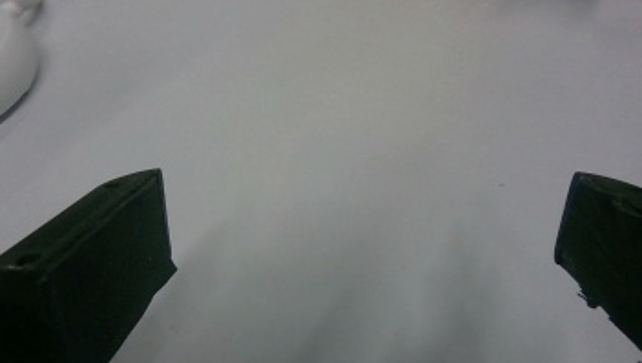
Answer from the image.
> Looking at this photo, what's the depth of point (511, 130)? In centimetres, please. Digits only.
20.0
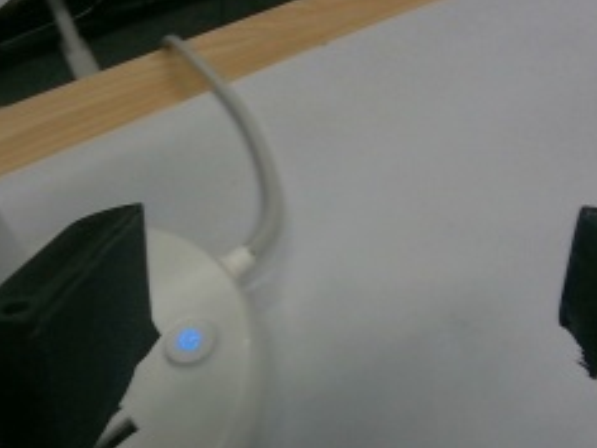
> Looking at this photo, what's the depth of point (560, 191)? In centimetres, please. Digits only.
23.7
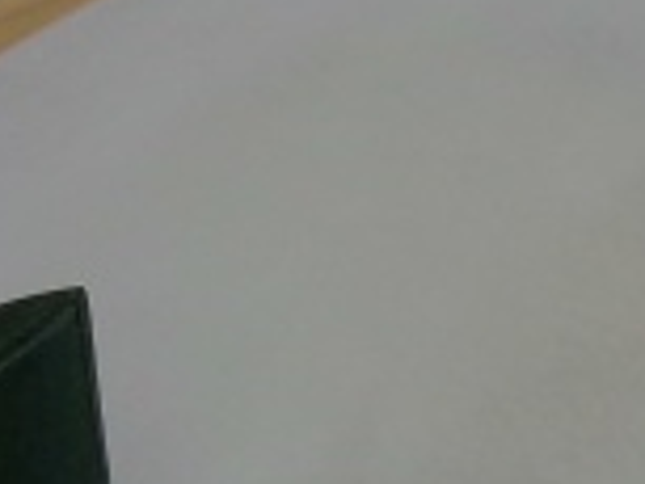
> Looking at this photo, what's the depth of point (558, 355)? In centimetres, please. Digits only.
28.7
